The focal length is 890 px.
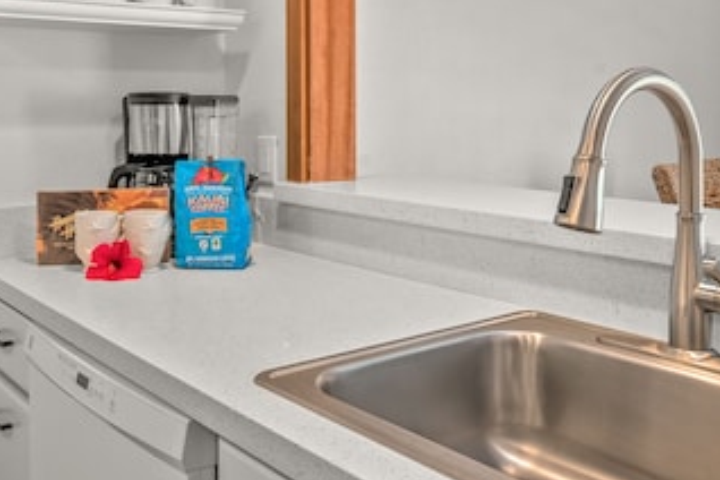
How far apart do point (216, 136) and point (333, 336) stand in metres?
0.93

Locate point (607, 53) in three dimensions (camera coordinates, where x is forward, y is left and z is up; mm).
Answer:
(3318, -912, 692)

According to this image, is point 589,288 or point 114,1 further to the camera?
point 114,1

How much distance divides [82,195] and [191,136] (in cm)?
34

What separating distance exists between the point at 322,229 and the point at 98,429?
815mm

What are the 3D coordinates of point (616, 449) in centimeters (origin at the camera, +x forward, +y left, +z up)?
(127, -35, -29)

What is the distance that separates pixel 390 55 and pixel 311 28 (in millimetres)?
404

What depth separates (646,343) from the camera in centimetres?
130

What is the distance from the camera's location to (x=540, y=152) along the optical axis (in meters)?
3.02

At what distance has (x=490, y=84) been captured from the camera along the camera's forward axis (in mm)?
2800

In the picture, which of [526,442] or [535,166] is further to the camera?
[535,166]

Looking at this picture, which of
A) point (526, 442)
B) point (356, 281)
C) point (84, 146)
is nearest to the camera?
point (526, 442)

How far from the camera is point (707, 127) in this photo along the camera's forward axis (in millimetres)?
4141

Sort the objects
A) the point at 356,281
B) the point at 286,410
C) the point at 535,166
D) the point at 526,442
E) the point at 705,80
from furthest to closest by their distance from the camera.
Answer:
1. the point at 705,80
2. the point at 535,166
3. the point at 356,281
4. the point at 526,442
5. the point at 286,410

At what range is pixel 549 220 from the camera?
5.05 feet

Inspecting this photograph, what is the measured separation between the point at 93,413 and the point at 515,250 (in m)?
0.75

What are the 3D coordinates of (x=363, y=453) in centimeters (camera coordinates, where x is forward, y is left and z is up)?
(91, 0, -21)

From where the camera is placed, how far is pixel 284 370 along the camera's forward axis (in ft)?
3.82

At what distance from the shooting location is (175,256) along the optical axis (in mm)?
1872

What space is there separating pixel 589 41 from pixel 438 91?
0.92 meters

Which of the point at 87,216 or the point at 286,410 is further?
the point at 87,216

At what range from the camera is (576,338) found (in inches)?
53.1

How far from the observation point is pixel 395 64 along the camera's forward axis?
2434mm
